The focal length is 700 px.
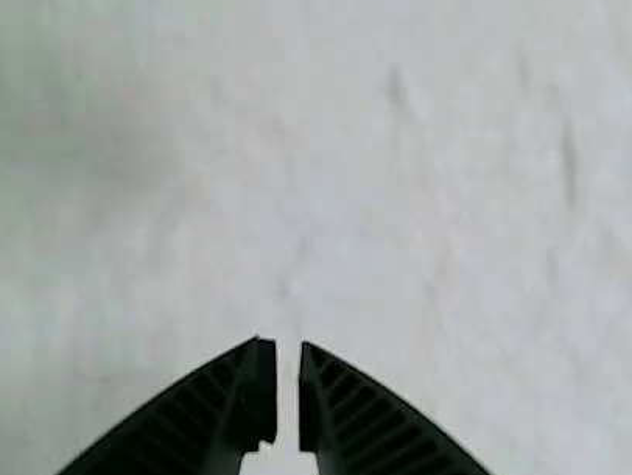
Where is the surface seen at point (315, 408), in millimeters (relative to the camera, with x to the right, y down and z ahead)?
(0, 29, 116)

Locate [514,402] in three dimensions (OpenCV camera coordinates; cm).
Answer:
(5.1, 4.2, 17.9)

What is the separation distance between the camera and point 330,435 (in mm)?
105

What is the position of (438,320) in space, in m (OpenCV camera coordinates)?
(0.030, 0.020, 0.174)

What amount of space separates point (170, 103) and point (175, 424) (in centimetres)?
8.3

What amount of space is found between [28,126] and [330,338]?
88 mm

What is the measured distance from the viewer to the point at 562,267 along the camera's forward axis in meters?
0.170

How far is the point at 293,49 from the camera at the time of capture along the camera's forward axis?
159 mm

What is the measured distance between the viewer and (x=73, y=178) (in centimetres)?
16.7

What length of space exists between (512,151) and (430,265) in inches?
1.28

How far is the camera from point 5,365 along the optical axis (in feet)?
0.589

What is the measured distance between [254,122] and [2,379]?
0.308 feet

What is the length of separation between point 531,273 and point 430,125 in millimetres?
44

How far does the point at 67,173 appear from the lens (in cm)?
16.7

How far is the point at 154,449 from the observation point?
10.0 centimetres

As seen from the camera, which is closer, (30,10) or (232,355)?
(232,355)

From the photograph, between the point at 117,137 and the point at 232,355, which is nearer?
the point at 232,355

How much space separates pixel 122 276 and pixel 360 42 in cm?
8.0

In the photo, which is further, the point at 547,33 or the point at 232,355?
the point at 547,33

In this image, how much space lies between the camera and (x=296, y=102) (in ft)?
0.530

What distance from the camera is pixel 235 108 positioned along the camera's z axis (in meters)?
0.162
